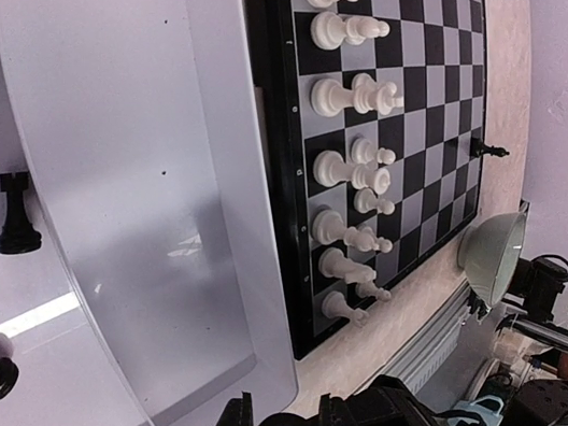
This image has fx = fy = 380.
Estimate the distance from the camera to the spot at pixel (167, 50).
=> About 141 mm
depth from camera for the spot at pixel (312, 104)
=> About 183 mm
Guess how far the spot at pixel (139, 353) is from the lens.
=> About 167 mm
Which sits further from the lens, the spot at pixel (510, 225) or the spot at pixel (484, 45)?
=> The spot at pixel (510, 225)
Depth of the spot at pixel (209, 324) from the viewer?
=> About 193 mm
The spot at pixel (484, 45) and the spot at pixel (13, 161): distance?
=> About 388 mm
